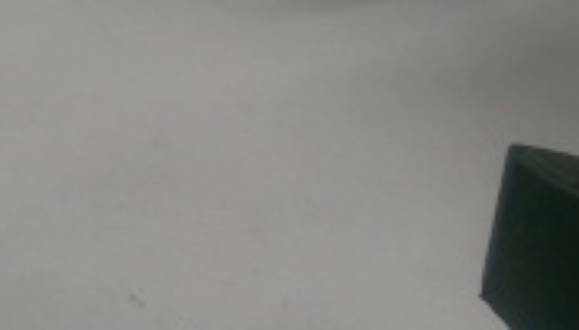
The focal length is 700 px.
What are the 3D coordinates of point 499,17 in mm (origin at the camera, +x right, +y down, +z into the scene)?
(104, -73, 381)

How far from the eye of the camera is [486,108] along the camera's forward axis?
0.311 m

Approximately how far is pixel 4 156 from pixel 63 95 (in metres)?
0.037

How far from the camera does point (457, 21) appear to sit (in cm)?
36.2

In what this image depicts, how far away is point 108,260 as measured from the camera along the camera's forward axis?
18.6 cm

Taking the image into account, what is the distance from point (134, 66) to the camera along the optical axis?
253 mm

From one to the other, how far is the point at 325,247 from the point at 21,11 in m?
0.143

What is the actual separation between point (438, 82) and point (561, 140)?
0.055 meters

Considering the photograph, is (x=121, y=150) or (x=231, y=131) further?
(x=231, y=131)

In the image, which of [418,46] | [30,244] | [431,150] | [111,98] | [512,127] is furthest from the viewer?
[418,46]

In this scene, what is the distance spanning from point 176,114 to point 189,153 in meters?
0.020

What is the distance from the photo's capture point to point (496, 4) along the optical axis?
1.281ft

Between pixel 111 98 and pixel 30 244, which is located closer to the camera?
pixel 30 244

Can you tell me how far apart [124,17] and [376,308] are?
0.150m

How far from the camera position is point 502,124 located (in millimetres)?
305

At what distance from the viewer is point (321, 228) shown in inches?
8.81

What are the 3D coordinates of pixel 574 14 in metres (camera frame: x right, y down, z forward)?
(0.150, -0.079, 0.412)

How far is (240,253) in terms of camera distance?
204mm

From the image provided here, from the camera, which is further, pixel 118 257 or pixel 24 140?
pixel 24 140

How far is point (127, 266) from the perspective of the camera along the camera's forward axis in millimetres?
186

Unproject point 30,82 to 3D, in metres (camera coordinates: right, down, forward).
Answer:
(-0.087, -0.028, 0.228)

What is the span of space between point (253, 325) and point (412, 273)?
0.195 feet

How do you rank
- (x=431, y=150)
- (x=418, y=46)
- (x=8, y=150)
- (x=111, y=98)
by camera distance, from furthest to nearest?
(x=418, y=46), (x=431, y=150), (x=111, y=98), (x=8, y=150)
